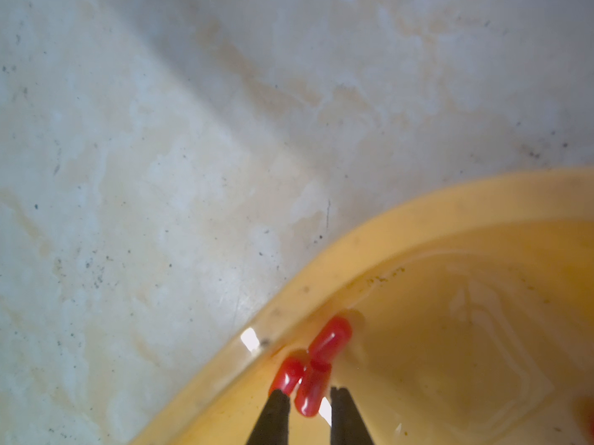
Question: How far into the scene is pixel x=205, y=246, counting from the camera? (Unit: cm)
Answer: 12.9 centimeters.

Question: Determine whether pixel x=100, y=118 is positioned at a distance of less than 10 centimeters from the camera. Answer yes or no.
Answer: No.

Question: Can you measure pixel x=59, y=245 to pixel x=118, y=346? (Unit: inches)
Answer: 2.4 inches.

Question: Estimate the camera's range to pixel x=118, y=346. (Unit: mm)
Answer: 152 millimeters.

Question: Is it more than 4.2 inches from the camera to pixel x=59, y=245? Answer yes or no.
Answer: Yes.

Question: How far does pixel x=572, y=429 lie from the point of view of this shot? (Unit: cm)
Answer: 8.2 centimeters.

